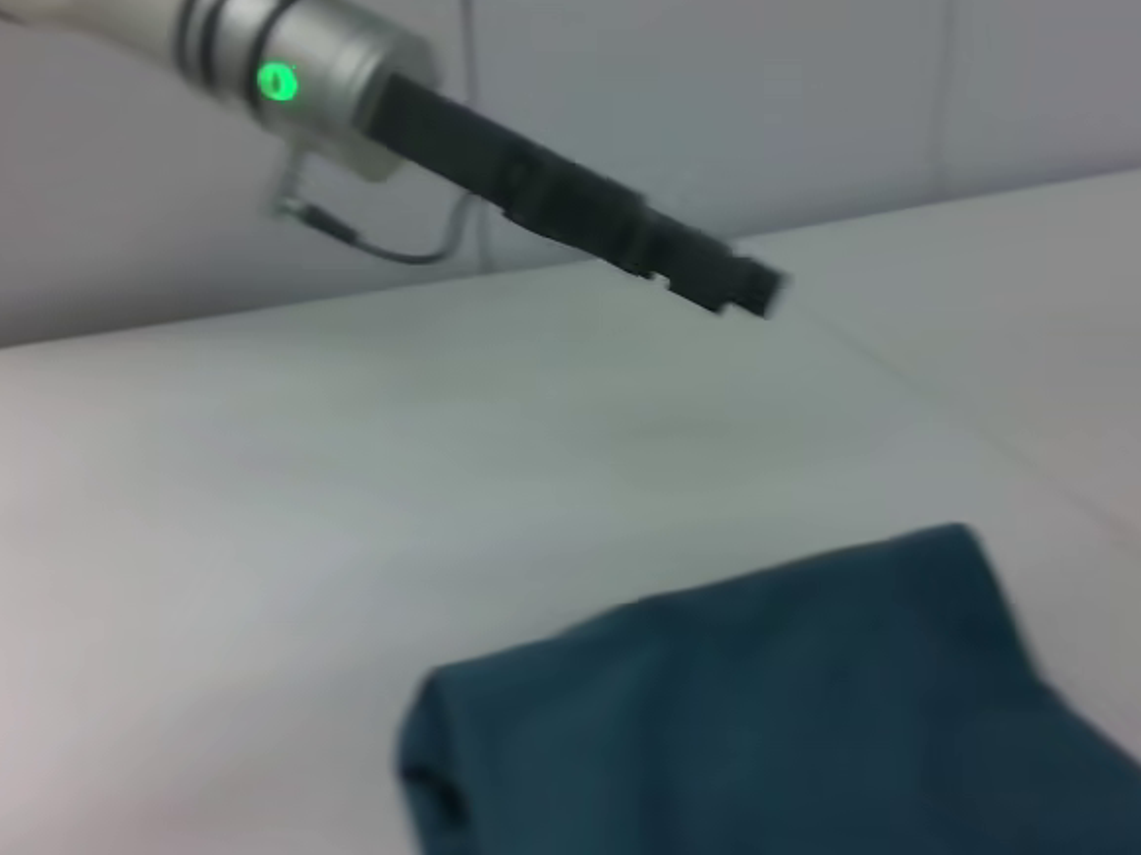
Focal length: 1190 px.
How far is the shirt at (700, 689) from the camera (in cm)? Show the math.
True size ≈ 25.1 cm
Opposite edges: (421, 689), (1053, 689)
Size in pixels = 1053 - 421 = 632 px
Depth = focal length · true size / size in pixels = 1190 · 25.1 / 632 = 47.3 cm
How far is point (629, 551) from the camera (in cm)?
57.5
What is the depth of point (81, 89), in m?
0.78
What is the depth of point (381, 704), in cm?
48.8
